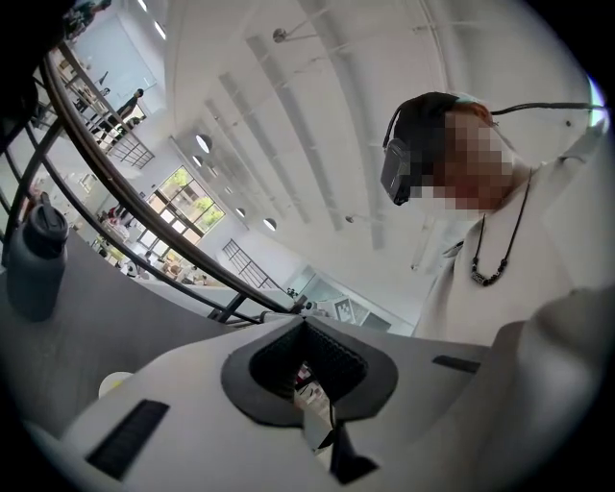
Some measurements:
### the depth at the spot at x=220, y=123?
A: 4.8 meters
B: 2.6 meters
B: 2.6 meters

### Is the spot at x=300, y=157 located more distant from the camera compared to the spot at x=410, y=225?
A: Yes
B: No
A: Yes

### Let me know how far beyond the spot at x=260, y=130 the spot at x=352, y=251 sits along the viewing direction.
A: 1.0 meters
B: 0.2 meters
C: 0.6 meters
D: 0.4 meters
A: 1.0 meters

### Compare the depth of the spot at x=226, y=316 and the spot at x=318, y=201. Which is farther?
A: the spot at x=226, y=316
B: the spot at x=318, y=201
B: the spot at x=318, y=201

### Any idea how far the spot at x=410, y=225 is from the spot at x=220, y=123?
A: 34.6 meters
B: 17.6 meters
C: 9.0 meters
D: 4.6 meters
D: 4.6 meters

